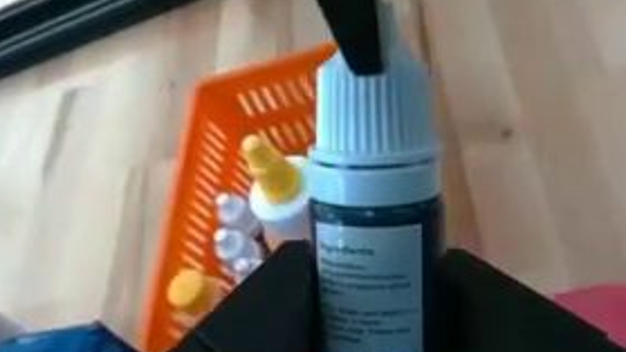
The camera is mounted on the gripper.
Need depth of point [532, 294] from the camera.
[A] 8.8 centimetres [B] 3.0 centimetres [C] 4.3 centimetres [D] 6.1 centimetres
[A] 8.8 centimetres
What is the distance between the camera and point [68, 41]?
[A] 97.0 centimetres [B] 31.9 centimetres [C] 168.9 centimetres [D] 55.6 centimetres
[D] 55.6 centimetres
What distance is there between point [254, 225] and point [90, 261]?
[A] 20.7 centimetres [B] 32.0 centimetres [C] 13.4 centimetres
[C] 13.4 centimetres
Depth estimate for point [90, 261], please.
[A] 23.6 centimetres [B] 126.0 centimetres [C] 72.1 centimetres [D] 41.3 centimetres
[D] 41.3 centimetres
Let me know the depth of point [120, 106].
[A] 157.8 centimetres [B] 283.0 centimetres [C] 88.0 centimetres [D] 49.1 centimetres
[D] 49.1 centimetres
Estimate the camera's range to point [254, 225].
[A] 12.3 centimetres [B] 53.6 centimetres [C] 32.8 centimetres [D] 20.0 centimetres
[C] 32.8 centimetres
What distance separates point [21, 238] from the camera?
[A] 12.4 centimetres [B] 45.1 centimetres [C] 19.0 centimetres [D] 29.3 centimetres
[B] 45.1 centimetres
